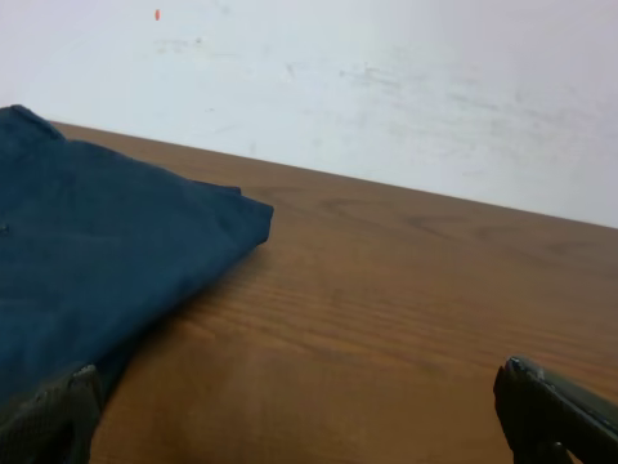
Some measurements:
> what is distance of the point at (68,45) to the camera
21.0 in
> From the camera's point of view, is the point at (7,94) more than 17 in away?
yes
> Is the point at (344,438) more in the foreground than the point at (238,159)?
yes
> how far apart the point at (344,438) and the point at (68,45)
22.4 in
> In this picture, how far from the camera is the point at (256,362)?
11.9 in
> The point at (504,356) is how far from the camera?
14.2 in
